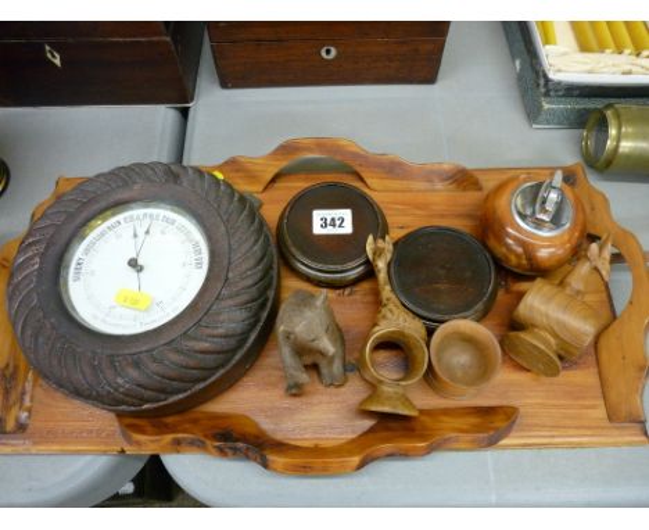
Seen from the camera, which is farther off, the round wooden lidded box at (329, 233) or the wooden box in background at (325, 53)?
The wooden box in background
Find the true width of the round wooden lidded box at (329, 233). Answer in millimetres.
Approximately 94 millimeters
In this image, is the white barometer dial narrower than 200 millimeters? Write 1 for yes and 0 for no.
1
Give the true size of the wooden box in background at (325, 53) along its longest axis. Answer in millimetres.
Approximately 258 millimeters
